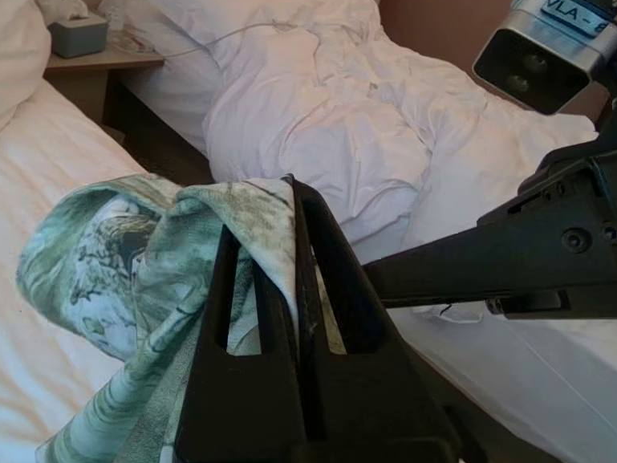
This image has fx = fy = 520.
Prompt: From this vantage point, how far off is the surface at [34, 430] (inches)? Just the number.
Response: 18.7

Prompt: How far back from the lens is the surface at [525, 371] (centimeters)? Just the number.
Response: 105.7

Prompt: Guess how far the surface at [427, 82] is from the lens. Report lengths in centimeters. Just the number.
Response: 140.9

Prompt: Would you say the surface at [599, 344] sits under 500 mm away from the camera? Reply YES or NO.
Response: NO.

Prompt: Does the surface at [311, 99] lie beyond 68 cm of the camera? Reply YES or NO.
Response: YES.

